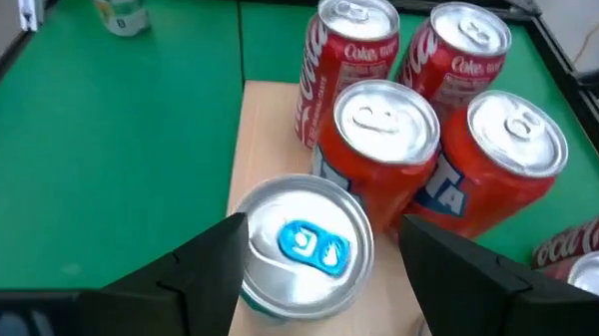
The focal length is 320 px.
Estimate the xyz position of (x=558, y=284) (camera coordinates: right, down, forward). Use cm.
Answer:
(5.0, 2.3, 6.3)

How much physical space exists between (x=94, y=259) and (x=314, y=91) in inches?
9.09

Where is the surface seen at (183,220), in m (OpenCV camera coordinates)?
(-0.107, 0.049, 0.297)

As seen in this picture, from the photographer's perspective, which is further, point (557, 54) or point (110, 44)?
point (557, 54)

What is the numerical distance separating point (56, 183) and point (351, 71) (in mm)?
292

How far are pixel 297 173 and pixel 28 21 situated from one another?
0.421 meters

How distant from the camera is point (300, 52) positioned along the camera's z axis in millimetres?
442

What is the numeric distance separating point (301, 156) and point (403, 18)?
34.6cm

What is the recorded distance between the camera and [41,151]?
12.64 inches

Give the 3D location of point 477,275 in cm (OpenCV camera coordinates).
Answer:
(3.7, 2.3, 6.8)

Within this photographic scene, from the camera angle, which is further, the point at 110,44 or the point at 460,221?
the point at 110,44

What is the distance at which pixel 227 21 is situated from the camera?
1.520 ft

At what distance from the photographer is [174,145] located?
13.44 inches

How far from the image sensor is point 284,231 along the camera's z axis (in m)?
0.118

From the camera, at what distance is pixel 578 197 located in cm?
35.8

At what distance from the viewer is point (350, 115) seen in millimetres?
165

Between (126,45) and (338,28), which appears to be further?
(126,45)

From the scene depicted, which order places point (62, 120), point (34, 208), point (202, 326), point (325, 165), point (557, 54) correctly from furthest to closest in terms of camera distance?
point (557, 54) > point (62, 120) > point (34, 208) > point (325, 165) > point (202, 326)

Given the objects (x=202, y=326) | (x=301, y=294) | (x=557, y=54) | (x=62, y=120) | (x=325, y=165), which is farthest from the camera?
(x=557, y=54)

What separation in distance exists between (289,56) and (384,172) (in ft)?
1.061

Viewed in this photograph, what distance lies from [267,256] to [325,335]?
134 millimetres

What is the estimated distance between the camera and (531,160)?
160mm

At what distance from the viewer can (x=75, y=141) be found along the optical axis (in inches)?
13.03
